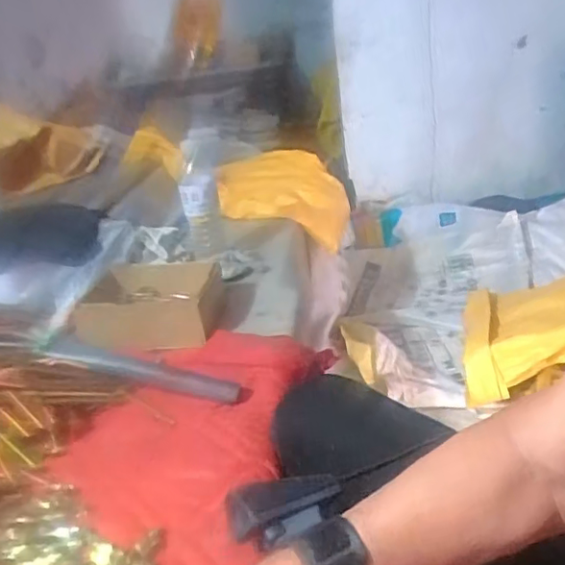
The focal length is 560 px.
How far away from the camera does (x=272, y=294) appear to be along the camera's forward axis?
862mm

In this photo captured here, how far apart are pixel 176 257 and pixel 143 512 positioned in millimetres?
530

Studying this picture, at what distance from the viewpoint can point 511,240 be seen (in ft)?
5.336

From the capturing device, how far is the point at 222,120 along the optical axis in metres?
2.537

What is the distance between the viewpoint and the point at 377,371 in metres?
1.282

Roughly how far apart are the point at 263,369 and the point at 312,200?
70.0cm

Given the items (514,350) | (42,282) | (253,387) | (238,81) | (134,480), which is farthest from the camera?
(238,81)

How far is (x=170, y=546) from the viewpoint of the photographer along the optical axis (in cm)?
45.8

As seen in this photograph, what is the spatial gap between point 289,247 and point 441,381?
1.486ft

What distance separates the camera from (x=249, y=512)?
330 millimetres

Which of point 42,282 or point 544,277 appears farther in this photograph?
point 544,277

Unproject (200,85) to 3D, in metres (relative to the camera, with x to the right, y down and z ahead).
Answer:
(-0.322, -0.770, 2.202)

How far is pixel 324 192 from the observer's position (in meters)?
1.334

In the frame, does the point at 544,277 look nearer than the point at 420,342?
No

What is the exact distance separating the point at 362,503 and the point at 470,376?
0.883 metres

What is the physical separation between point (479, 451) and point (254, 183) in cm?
105.1

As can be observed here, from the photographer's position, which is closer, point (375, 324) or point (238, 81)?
point (375, 324)

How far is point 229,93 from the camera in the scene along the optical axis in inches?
91.66

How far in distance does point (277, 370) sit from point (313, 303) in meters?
0.636

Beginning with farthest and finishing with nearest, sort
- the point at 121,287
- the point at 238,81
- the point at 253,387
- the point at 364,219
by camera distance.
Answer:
the point at 238,81 → the point at 364,219 → the point at 121,287 → the point at 253,387

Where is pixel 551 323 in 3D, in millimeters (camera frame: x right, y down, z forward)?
(551, 84, 1153)

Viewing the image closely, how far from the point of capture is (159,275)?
2.867 feet

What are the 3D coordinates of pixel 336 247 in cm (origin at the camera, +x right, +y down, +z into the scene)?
(12.8, -8.3, 132.4)
